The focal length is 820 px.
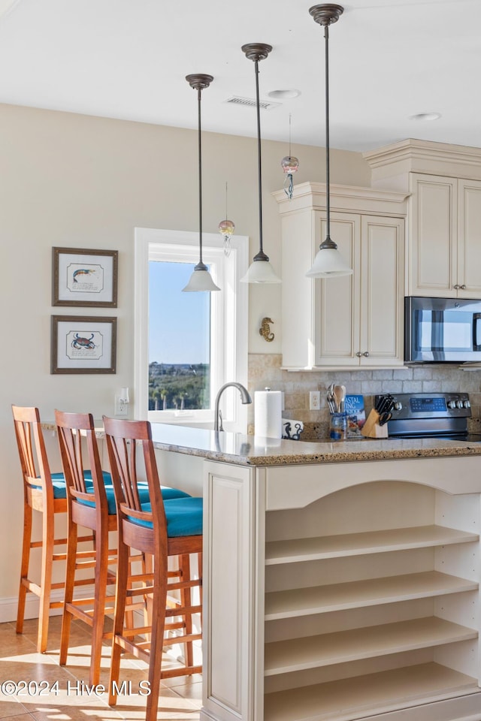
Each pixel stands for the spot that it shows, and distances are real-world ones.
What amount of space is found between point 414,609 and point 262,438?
874 millimetres

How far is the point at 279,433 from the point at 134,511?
1.53 metres

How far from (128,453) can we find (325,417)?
2253 millimetres

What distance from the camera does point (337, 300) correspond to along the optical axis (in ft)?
15.4

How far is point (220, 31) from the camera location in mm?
3260

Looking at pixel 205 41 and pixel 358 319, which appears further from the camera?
pixel 358 319

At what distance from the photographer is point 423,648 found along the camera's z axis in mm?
3094

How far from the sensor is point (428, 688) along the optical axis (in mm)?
2908

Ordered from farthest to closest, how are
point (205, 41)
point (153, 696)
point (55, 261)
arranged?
point (55, 261) > point (205, 41) > point (153, 696)

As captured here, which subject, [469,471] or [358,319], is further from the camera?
[358,319]

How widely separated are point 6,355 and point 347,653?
2.37m

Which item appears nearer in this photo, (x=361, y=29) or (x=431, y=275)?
(x=361, y=29)

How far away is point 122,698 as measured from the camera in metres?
3.22

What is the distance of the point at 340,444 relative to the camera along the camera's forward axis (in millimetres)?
2932

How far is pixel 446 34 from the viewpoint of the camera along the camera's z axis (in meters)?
3.30

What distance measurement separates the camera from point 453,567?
3.08 meters

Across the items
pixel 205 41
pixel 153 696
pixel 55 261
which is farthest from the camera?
pixel 55 261

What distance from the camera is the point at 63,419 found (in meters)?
3.47

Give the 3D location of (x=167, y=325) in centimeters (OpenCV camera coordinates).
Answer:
(-43, -20, 475)

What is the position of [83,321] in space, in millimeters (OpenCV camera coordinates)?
(-843, -208, 4391)

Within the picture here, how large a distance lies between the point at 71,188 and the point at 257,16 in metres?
1.65

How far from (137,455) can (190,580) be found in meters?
0.97

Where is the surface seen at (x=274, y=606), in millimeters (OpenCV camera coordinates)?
(113, 815, 2701)
